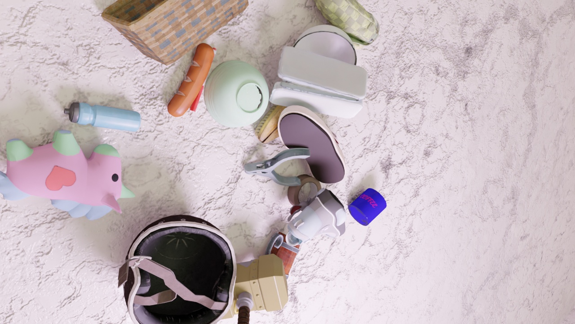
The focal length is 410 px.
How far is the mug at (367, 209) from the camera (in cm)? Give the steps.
Opposite edges: (354, 219), (380, 193)
Real size parallel to the image plane ≈ 11.0 cm
Size in pixels = √((380 - 354)² + (219 - 193)²) = 37 px
Distance from the camera = focal length × real size / size in pixels = 410 × 11.0 / 37 = 121.9 cm
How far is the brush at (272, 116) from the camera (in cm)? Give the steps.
Opposite edges: (279, 81), (263, 143)
Real size parallel to the image plane ≈ 15.4 cm
Size in pixels = √((279 - 263)² + (143 - 81)²) = 64 px
Distance from the camera = focal length × real size / size in pixels = 410 × 15.4 / 64 = 98.7 cm
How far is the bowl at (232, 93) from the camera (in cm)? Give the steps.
Opposite edges: (236, 60), (236, 127)
Real size parallel to the image plane ≈ 14.8 cm
Size in pixels = 127 - 60 = 67 px
Distance from the camera = focal length × real size / size in pixels = 410 × 14.8 / 67 = 90.6 cm
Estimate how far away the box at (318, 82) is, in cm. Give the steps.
Opposite edges: (277, 72), (365, 95)
Real size parallel to the image plane ≈ 20.8 cm
Size in pixels = √((365 - 277)² + (95 - 72)²) = 91 px
Distance from the camera = focal length × real size / size in pixels = 410 × 20.8 / 91 = 93.7 cm
